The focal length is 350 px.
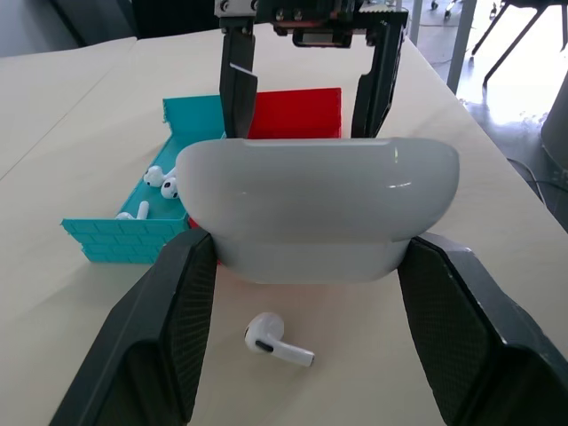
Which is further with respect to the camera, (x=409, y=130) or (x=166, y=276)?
(x=409, y=130)

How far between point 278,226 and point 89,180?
320 mm

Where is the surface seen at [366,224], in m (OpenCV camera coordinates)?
(0.018, 0.002, 0.076)

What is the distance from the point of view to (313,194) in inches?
2.94

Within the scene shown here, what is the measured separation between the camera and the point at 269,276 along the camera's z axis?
92 mm

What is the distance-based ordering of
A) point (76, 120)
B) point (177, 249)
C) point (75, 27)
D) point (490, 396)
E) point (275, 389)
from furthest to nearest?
point (75, 27) → point (76, 120) → point (275, 389) → point (177, 249) → point (490, 396)

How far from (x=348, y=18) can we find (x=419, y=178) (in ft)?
0.41

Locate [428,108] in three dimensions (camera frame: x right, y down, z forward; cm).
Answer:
(15.5, -11.3, 37.1)

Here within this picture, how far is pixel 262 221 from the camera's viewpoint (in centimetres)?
7.7

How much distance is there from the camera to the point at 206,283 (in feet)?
0.29

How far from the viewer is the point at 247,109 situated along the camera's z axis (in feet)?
0.67

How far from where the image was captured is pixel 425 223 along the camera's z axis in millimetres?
77

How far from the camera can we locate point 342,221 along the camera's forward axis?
0.08m

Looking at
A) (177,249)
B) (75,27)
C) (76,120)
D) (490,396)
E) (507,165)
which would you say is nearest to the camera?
(490,396)

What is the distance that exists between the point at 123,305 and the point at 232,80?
149 mm

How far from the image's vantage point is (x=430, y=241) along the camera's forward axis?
84 mm

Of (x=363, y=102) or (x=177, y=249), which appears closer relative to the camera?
(x=177, y=249)

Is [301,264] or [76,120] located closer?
[301,264]

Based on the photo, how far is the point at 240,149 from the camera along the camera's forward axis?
0.07 metres

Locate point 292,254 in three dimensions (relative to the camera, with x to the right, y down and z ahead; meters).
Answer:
(0.002, 0.010, 0.087)

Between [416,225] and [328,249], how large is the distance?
21mm

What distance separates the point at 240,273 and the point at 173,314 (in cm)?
3.1

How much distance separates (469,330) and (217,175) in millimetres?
57
